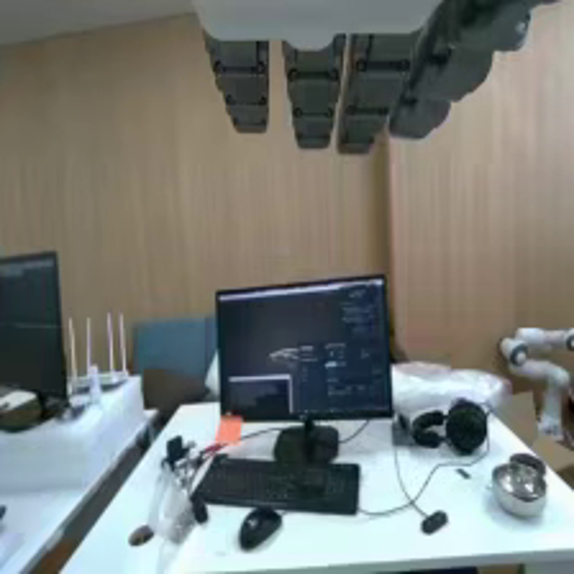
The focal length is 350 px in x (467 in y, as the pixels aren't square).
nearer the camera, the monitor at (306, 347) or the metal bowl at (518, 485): the metal bowl
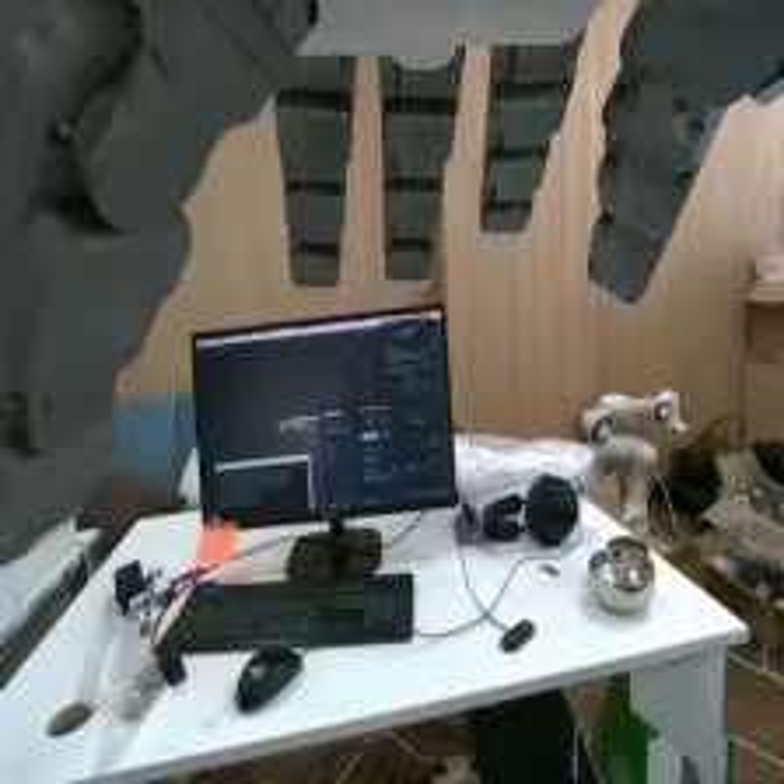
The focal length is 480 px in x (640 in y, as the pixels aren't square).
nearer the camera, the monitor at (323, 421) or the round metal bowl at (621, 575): the round metal bowl
